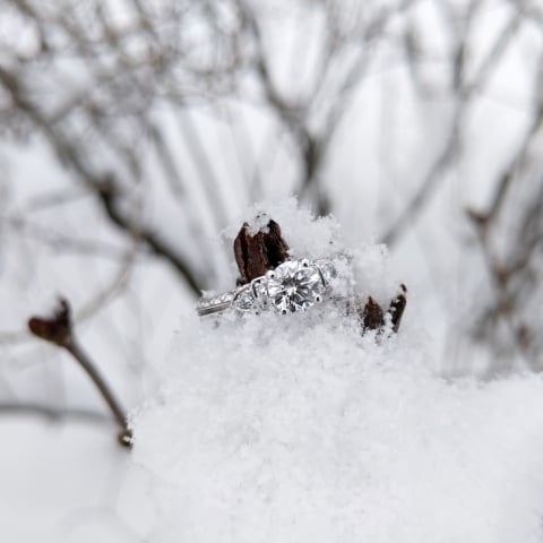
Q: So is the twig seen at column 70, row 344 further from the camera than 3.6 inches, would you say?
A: Yes.
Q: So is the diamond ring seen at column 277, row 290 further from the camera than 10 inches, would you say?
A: No.
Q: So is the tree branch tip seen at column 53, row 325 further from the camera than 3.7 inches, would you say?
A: Yes.
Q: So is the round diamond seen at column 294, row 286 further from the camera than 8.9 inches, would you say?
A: No.
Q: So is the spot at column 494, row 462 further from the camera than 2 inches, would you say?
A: Yes.
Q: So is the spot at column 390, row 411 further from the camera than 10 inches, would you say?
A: No.
